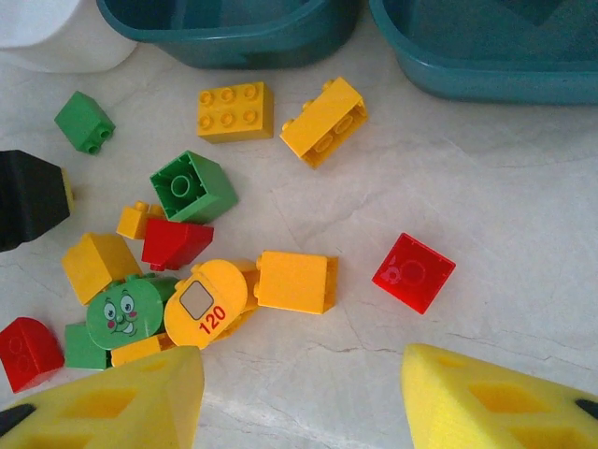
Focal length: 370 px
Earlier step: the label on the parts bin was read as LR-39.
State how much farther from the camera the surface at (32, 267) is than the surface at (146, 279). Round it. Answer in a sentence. The surface at (32, 267) is 7 centimeters farther back.
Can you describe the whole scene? Toy bricks in red, yellow and green are spread over a light, marbled surface, with most of them clustered on the left. Two teal containers and a white one are partly visible along the top edge. Two yellow gripper fingers reach in from the bottom, and a dark object with a yellow tip is at the left edge.
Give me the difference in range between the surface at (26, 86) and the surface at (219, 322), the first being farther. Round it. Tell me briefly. 11 centimeters.
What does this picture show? Red, yellow and green toy building bricks lie scattered on a pale surface, with parts of a gripper and some containers at the edges.
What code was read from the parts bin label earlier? The parts bin label was read as LR-39.
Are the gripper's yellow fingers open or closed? Open, with a gap between them.
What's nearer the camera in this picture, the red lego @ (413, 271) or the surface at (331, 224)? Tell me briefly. The red lego @ (413, 271), I think.
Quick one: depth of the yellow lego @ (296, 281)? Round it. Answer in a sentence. I'd estimate 20 centimeters.
